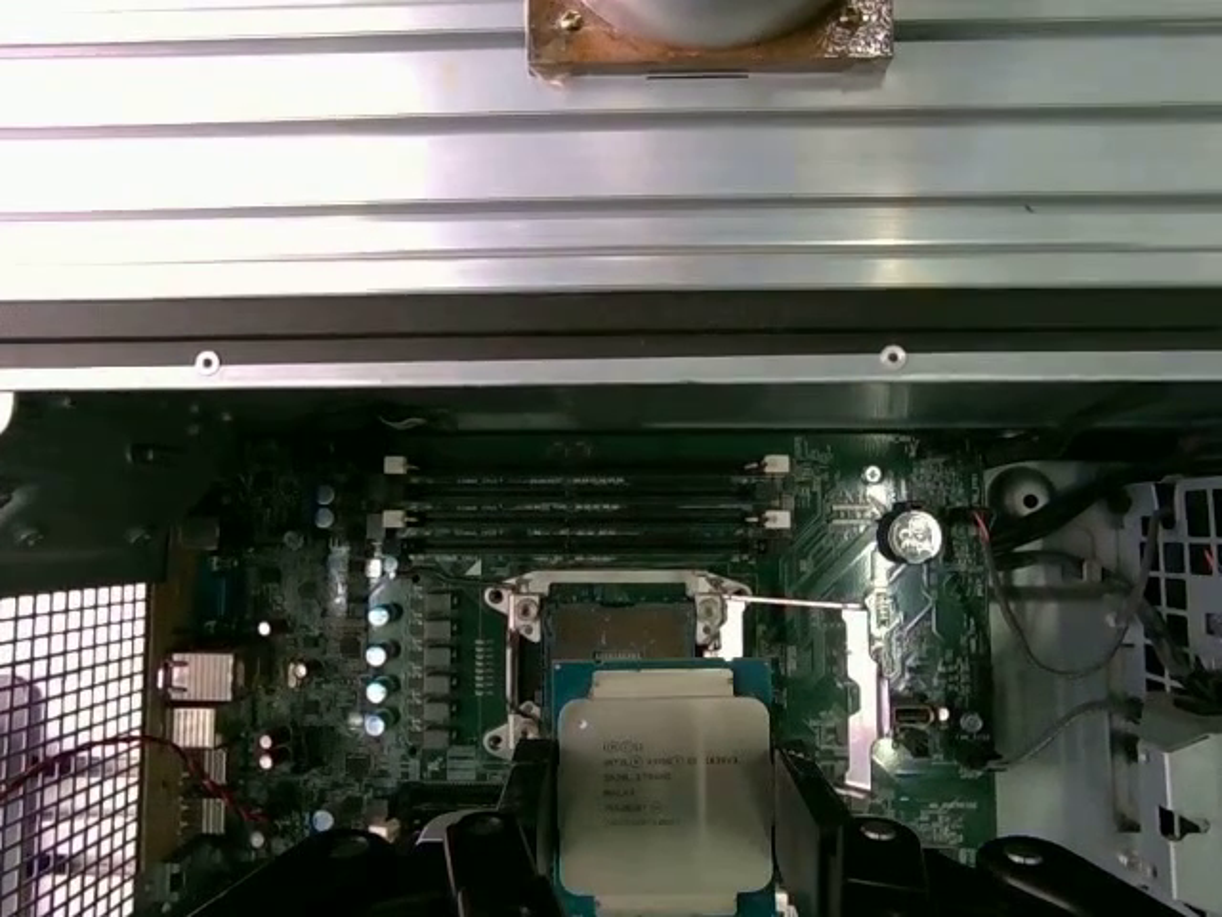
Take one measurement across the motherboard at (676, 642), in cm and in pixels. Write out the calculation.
Physical span ≈ 30.7 cm
Edge pixels: (176, 644), (988, 642)
Span in the image = √((988 - 176)² + (644 - 642)²) = 812 px
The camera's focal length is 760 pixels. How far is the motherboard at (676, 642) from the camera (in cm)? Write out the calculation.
Distance from the camera = focal length × physical span / span in the image = 760 × 30.7 / 812 = 28.7 cm
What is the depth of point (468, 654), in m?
0.294
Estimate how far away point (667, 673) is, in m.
0.156
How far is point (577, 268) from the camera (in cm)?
32.7
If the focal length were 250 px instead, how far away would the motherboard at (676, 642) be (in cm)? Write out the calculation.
Distance from the camera = focal length × physical span / span in the image = 250 × 30.7 / 812 = 9.5 cm
